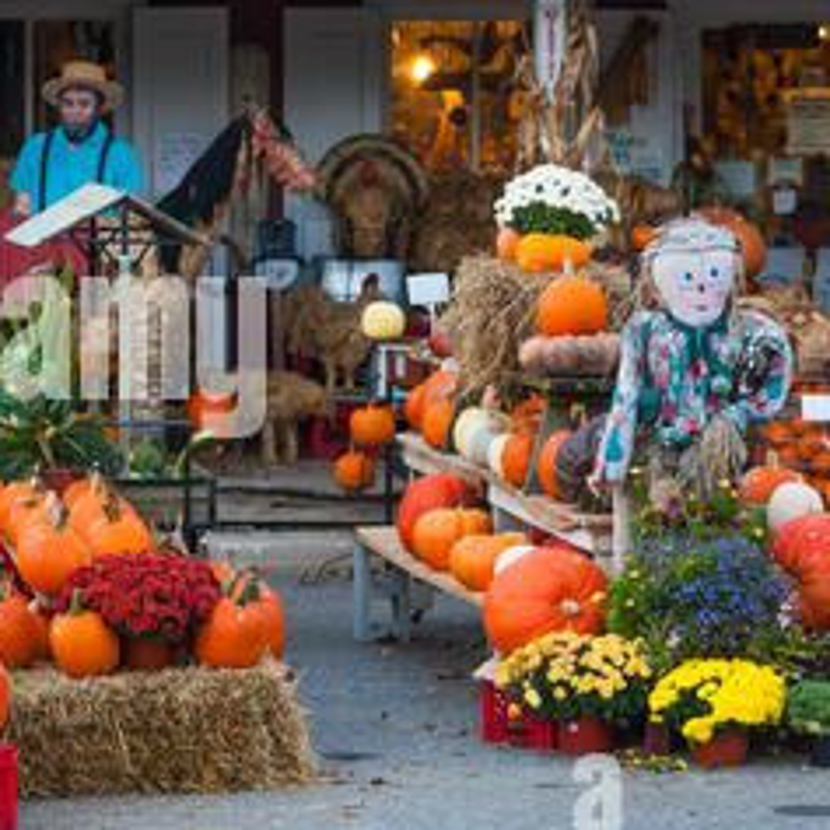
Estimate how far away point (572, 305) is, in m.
10.48
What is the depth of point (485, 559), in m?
10.36
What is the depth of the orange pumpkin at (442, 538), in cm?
1088.3
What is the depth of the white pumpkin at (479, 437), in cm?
1133.6
